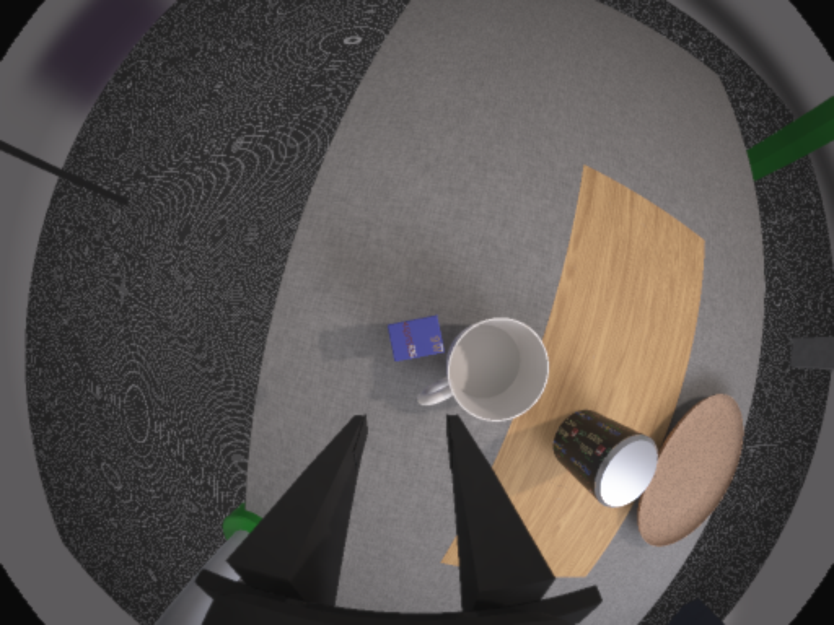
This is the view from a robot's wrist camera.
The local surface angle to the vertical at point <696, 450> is 90°.
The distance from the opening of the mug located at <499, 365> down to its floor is 6.8 cm.
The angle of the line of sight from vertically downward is 4°.
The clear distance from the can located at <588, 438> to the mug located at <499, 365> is 7.7 cm.
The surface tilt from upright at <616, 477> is 90°.
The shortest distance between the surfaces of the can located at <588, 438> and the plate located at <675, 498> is 8.6 cm.
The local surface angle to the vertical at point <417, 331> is 90°.
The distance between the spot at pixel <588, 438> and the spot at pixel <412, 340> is 19.4 cm.
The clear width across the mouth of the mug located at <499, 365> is 8.4 cm.
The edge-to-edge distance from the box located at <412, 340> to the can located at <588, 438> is 16.7 cm.
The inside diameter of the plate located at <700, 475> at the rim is 25.3 cm.
